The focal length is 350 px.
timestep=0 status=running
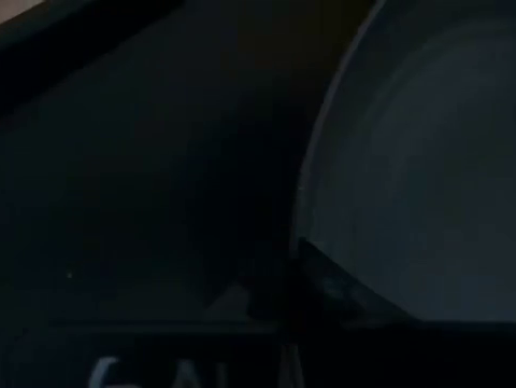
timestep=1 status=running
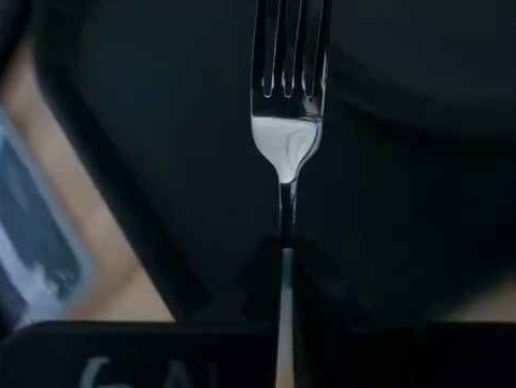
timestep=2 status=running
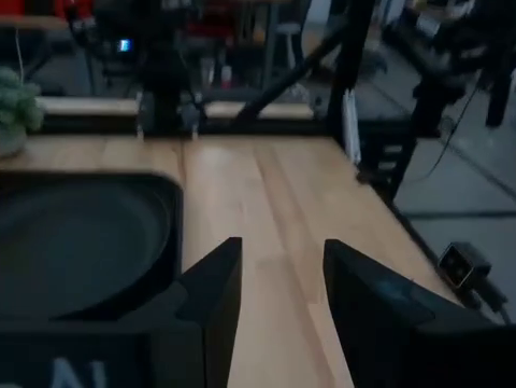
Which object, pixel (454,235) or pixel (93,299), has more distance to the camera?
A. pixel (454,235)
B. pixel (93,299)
A

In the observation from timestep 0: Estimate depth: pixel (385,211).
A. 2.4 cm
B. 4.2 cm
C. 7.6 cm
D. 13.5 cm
D

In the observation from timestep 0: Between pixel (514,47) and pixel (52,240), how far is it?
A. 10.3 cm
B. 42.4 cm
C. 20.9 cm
C

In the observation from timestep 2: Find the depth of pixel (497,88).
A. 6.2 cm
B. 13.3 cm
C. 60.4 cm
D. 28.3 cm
C

